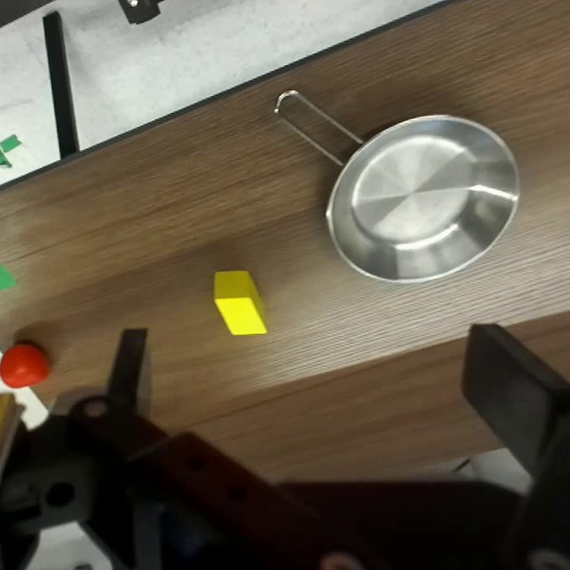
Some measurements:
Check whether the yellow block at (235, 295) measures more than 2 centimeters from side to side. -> Yep.
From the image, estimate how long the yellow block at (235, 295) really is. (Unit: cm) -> 5.3 centimeters, roughly.
